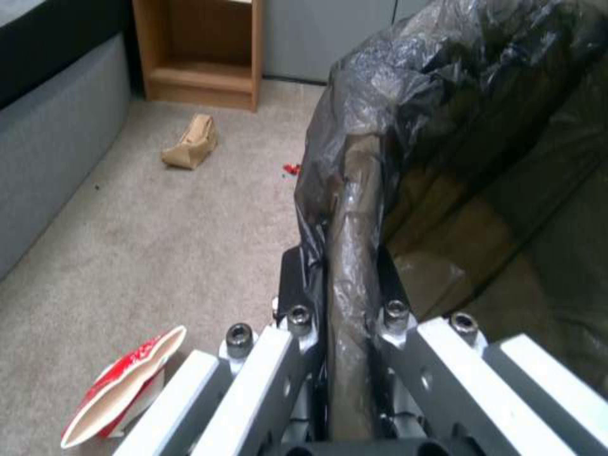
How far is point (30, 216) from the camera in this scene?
61.8cm

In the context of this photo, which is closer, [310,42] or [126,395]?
[126,395]

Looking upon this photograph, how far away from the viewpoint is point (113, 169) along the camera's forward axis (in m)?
0.820

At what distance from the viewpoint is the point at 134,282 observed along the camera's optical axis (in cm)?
60.8

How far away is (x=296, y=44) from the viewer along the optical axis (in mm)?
1343

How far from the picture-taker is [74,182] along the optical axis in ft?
2.436

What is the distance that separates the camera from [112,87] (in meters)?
0.886

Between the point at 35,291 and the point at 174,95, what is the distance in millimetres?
725

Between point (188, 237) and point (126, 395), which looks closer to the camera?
point (126, 395)

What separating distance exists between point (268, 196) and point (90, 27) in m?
0.557

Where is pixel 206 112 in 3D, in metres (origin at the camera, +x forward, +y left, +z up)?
(1.108, 0.347, 0.319)

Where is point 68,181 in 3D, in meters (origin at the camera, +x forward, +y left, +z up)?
(0.720, 0.548, 0.089)

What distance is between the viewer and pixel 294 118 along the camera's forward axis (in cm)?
115.7

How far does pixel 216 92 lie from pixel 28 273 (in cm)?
73.2

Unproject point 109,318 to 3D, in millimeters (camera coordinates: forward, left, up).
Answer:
(553, 346, -115)

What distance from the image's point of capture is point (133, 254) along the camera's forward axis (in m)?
0.653

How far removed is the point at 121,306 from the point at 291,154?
1.937ft

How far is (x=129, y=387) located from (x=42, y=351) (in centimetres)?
20.7

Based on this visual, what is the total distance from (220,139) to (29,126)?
0.479m

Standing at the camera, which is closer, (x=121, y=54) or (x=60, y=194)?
(x=60, y=194)

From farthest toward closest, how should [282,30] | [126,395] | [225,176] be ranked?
[282,30]
[225,176]
[126,395]

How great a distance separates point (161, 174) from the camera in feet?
2.739

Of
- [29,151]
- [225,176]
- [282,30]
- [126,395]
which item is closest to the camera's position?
[126,395]
